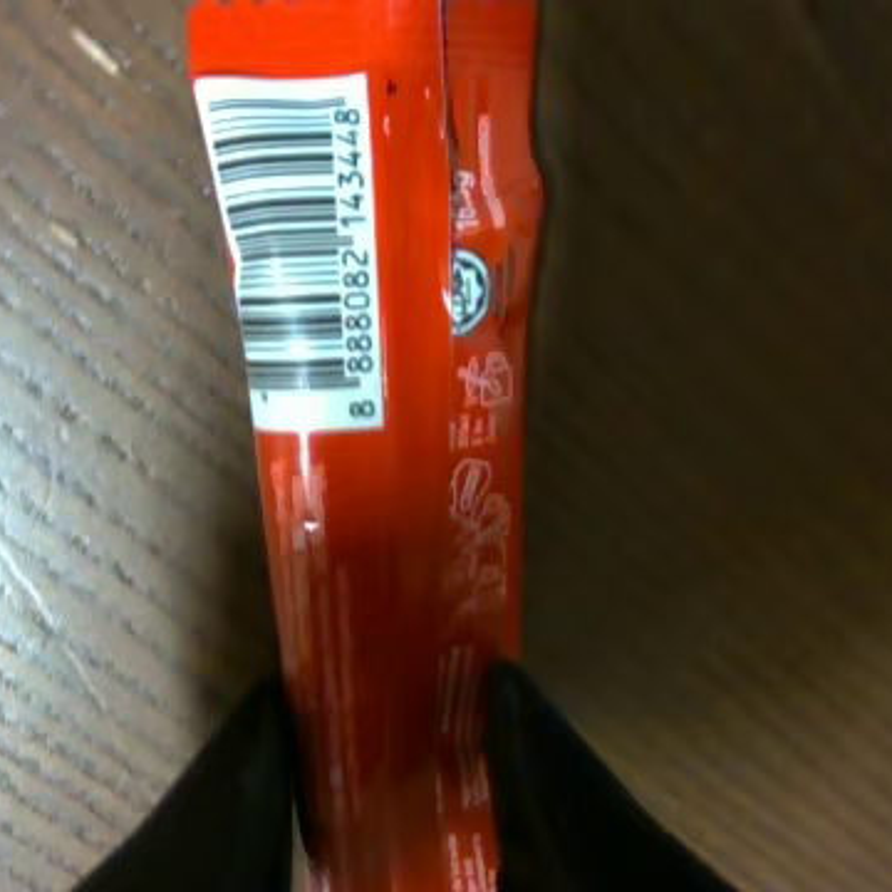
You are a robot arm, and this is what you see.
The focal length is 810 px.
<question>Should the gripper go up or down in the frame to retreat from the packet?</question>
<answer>down</answer>
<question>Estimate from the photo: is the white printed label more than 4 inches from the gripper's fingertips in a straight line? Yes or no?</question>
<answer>no</answer>
